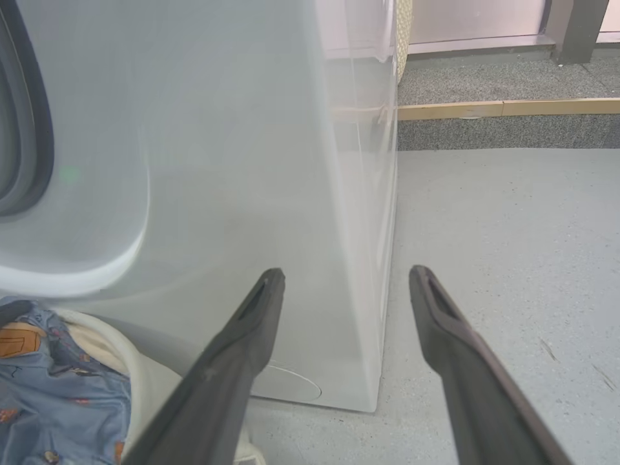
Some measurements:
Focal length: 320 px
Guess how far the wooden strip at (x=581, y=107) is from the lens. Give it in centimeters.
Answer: 61.2cm
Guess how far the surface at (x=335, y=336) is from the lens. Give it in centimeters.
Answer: 22.5cm
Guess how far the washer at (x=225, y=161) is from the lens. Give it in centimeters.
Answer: 13.8cm
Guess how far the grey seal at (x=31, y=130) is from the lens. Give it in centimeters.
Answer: 18.0cm
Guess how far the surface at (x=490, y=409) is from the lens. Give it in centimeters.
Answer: 5.7cm
